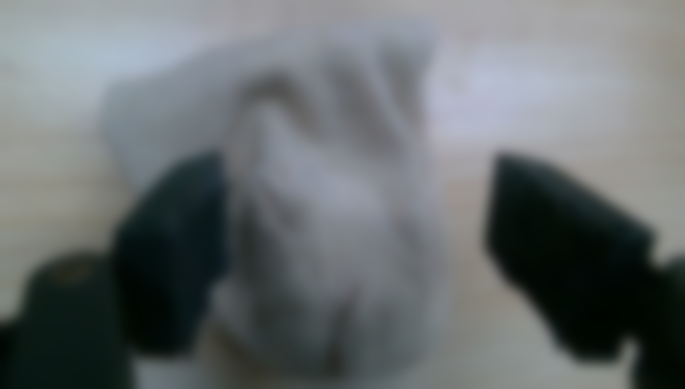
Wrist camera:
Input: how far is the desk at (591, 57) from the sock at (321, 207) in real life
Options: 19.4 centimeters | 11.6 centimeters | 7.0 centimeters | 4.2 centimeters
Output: 11.6 centimeters
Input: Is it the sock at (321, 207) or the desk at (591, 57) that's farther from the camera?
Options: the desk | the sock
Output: the desk
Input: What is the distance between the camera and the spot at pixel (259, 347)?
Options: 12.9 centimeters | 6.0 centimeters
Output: 12.9 centimeters
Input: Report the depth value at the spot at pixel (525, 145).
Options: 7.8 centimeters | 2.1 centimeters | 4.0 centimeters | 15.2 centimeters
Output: 15.2 centimeters
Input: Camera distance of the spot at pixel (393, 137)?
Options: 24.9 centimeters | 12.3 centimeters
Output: 12.3 centimeters
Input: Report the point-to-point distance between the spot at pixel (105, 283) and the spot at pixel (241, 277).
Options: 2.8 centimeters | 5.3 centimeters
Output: 5.3 centimeters
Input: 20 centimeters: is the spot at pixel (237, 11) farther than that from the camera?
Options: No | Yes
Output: No
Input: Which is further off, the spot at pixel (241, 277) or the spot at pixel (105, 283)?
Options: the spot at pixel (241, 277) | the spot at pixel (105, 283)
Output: the spot at pixel (241, 277)
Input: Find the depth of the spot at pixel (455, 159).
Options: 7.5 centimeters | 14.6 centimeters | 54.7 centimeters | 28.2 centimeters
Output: 14.6 centimeters
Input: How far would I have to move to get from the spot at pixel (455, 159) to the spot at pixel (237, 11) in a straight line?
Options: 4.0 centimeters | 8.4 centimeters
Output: 8.4 centimeters
